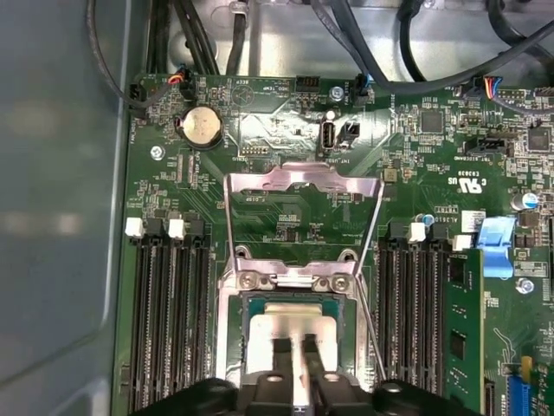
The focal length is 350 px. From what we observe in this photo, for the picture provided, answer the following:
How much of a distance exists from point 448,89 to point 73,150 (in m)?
0.19

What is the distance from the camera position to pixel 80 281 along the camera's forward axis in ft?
0.48

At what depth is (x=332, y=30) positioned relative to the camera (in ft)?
0.44

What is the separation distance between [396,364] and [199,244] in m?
0.12

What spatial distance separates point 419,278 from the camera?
17.3 centimetres

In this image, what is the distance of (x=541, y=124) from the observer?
0.18m

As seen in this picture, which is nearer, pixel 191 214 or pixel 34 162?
pixel 34 162

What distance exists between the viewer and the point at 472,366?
148mm

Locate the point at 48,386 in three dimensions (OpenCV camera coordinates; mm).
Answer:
(-85, 66, 128)

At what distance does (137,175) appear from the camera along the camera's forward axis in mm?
181

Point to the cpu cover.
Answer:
(304, 179)

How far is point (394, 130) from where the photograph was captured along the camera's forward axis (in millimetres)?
183

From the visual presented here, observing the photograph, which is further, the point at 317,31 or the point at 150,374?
the point at 317,31

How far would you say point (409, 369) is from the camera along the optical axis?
6.72 inches

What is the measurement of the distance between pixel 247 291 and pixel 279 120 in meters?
0.09

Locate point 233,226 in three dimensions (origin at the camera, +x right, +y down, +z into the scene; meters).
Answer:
(-0.021, 0.008, 0.176)

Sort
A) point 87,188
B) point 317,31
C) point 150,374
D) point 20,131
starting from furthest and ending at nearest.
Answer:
point 317,31 → point 150,374 → point 87,188 → point 20,131

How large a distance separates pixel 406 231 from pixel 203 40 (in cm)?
15.4
